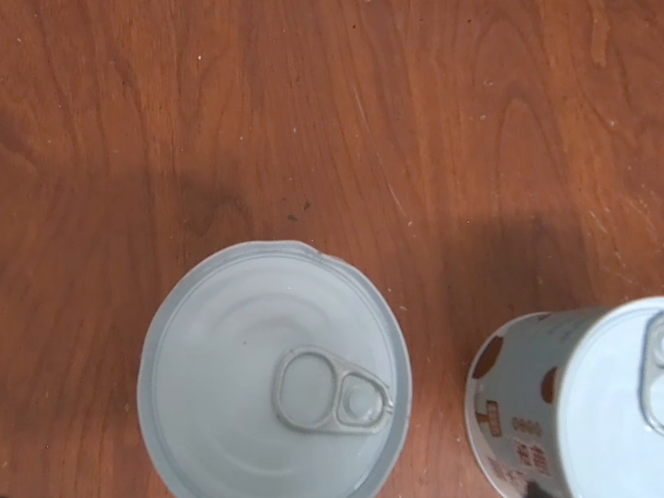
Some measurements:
The longest visible dimension of the pull-tab tin @ (330, 396) is 3 cm.
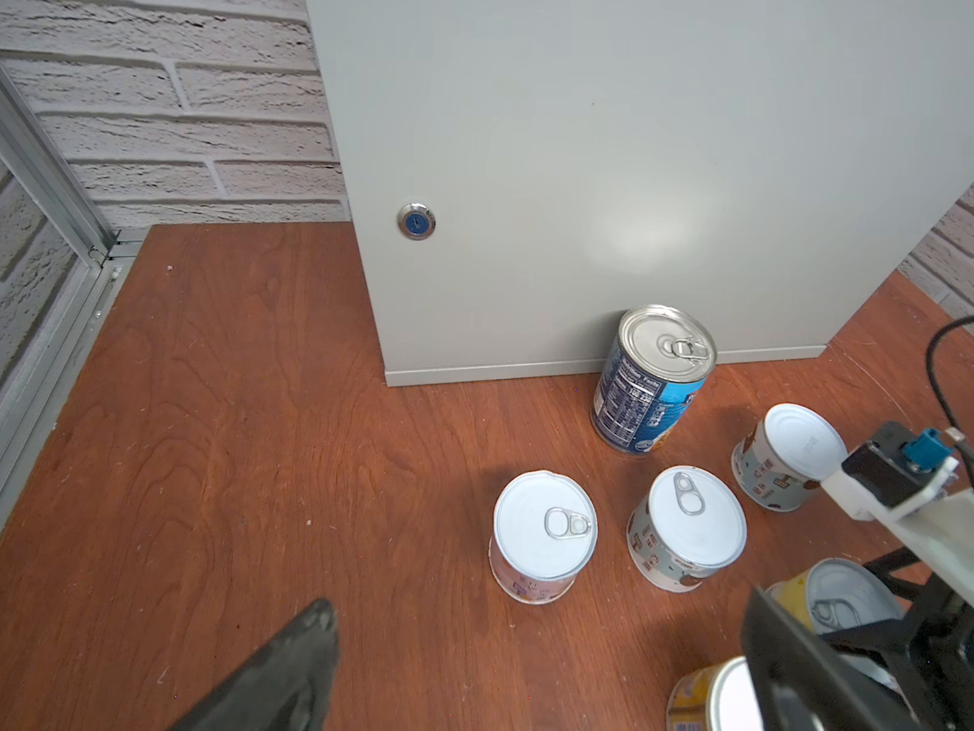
The longest visible dimension of the blue soup can @ (663, 354) is 13 cm.
